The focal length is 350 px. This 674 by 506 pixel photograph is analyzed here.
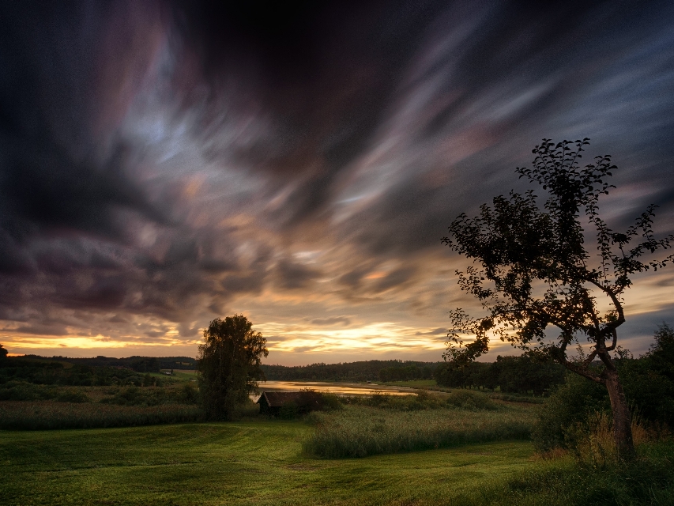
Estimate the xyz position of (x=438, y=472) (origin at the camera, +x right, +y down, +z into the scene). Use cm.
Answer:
(490, 1078, 1719)

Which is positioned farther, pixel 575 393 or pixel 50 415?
pixel 50 415

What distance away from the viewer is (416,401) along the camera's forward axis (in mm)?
66492

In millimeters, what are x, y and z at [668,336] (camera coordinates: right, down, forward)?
(21326, 5410, 23379)

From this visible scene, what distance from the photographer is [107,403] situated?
177ft

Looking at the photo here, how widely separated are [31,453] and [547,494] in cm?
2977

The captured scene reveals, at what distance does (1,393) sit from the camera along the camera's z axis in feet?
178

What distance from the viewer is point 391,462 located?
2296 cm

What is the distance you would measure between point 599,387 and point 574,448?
4538 millimetres

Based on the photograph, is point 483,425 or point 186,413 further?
point 186,413

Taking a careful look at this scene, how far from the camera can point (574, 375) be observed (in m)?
20.1

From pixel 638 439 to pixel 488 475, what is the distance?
6.69 metres

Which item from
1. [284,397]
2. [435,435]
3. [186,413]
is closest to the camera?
[435,435]

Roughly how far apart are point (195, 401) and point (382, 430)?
136ft

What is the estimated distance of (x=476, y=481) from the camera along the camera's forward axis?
13.4 m

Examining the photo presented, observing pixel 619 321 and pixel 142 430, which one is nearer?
pixel 619 321

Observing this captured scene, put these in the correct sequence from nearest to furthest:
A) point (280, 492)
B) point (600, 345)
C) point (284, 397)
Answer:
1. point (600, 345)
2. point (280, 492)
3. point (284, 397)

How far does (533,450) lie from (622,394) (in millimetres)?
16967

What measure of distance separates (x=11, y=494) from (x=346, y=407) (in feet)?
175

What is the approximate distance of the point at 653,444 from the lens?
49.0 feet

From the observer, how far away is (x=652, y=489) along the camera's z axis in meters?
8.45

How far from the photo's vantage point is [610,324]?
450 inches

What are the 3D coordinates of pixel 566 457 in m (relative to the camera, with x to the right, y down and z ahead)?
(9.41, 8.43, 14.69)
